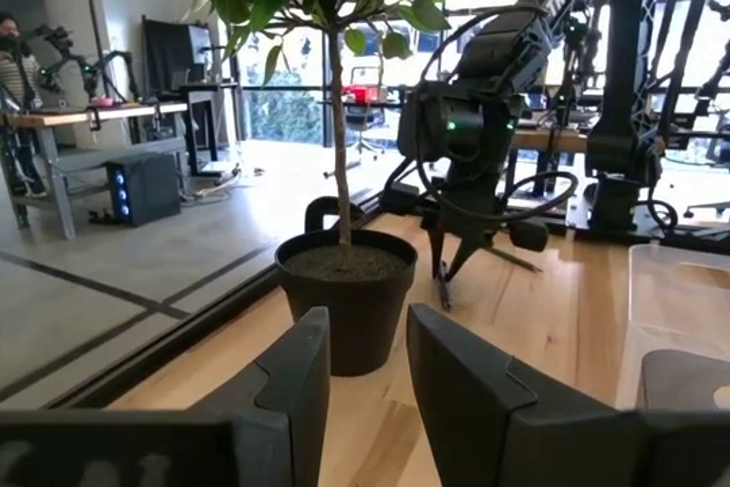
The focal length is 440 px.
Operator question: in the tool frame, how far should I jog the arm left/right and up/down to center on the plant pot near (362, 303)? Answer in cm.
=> 1.7 cm right / 9.8 cm down
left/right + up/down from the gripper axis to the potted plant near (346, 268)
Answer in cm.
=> 0.7 cm right / 9.1 cm down
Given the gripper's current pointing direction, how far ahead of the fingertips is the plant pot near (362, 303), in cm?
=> approximately 20.3 cm
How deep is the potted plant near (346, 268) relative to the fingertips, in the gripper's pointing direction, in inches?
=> approximately 10.1 in
